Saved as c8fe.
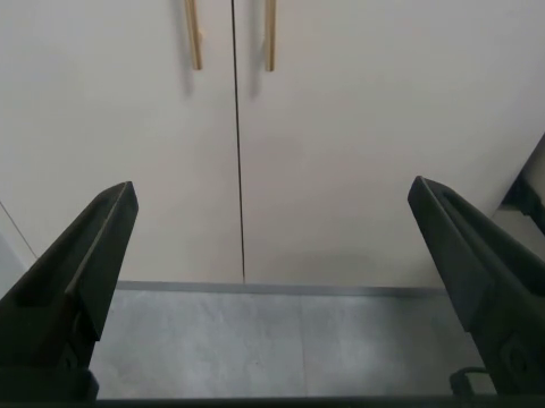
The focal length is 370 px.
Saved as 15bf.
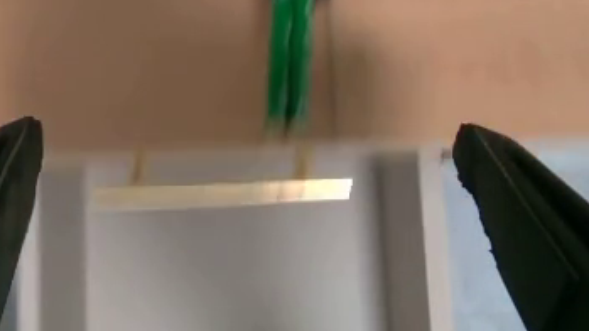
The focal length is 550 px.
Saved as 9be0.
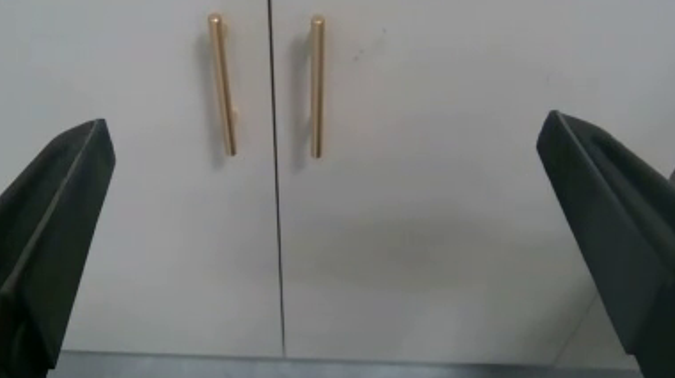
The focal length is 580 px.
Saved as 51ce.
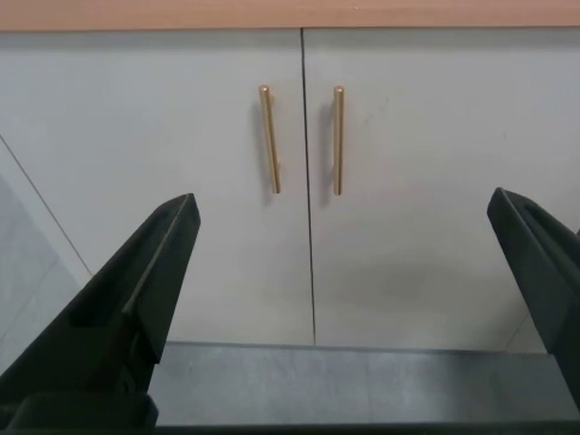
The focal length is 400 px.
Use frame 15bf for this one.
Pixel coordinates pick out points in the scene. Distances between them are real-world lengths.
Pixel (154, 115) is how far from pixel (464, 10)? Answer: The estimated distance from pixel (154, 115) to pixel (464, 10) is 0.106m.
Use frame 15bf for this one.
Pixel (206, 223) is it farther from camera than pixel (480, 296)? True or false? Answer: false
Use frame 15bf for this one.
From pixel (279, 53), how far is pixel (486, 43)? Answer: The 3D distance between pixel (279, 53) and pixel (486, 43) comes to 0.068m.
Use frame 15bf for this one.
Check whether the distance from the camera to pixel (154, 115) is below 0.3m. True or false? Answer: true
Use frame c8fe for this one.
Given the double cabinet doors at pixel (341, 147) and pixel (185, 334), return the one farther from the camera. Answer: In terms of distance to the camera, between the double cabinet doors at pixel (341, 147) and pixel (185, 334) the larger belongs to pixel (185, 334).
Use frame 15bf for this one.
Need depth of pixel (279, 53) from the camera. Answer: Pixel (279, 53) sits 0.169m from the camera.
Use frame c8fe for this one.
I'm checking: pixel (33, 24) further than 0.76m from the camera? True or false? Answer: false
